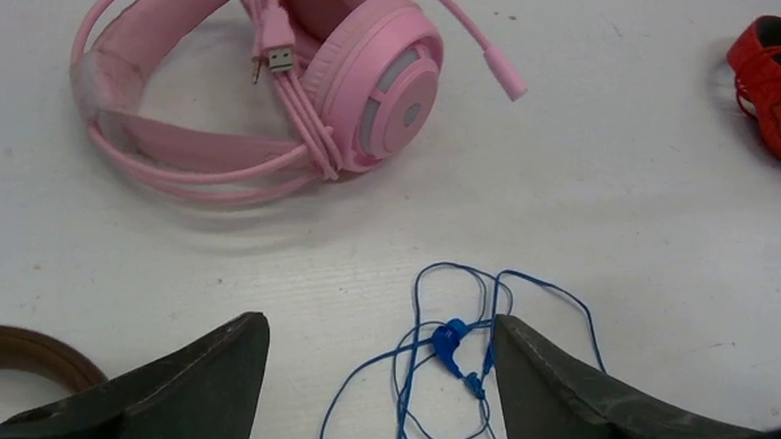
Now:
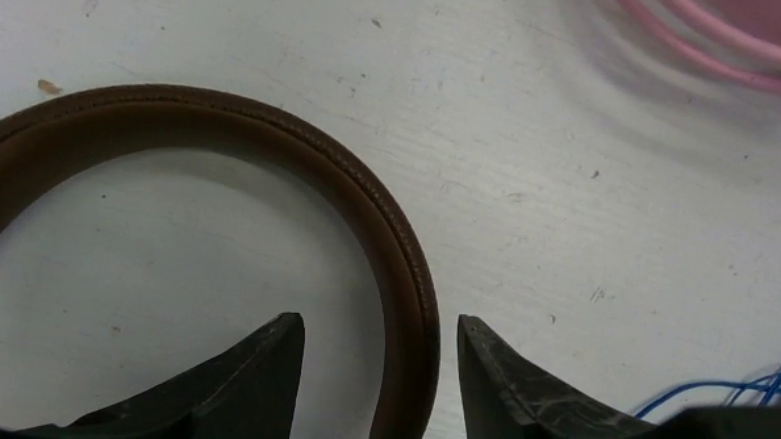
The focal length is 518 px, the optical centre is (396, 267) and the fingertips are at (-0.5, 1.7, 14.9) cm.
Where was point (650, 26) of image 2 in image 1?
[188, 196]
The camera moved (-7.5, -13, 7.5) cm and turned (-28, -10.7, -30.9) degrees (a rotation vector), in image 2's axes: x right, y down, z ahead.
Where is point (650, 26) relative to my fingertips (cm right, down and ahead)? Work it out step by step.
Same point in image 1: (188, 196)
Lens distortion: small
Without the rotation = (188, 196) rotated by (28, 10.7, 30.9) degrees = (407, -183)
Disparity in x = 407 - 650 = -243 px
Pixels from centre = 407 - 396 = 11 px
Depth = (focal length · move right - pixels from centre · move ahead) / disparity = (518 · (-7.5) - 11 · 7.5) / (-243) = (-3885 - 82.5) / (-243) = -3967.5 / (-243) = 16.3 cm
Right of the camera ≈ 8.1 cm
Down from the camera ≈ -7.7 cm
From the fingertips = (right, down, depth) - fingertips = (8.1, -7.7, 16.3) - (-0.5, 1.7, 14.9) = (8.6, -9.4, 1.4) cm
Would closing now pinch that exact spot? no
